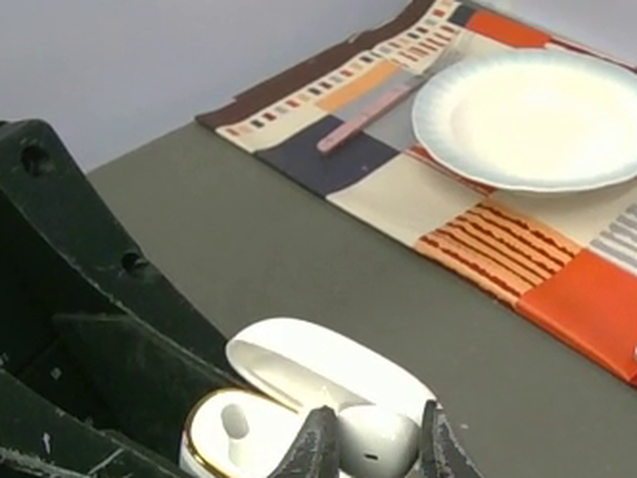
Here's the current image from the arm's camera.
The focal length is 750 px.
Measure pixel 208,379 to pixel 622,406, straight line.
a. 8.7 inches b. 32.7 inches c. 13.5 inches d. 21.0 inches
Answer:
c
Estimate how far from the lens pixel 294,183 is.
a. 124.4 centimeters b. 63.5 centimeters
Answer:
b
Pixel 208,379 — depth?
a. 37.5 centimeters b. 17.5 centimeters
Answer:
b
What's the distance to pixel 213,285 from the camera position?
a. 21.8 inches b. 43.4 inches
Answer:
a
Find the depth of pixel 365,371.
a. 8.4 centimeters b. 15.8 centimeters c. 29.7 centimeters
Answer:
b
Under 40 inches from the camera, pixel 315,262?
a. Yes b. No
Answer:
a
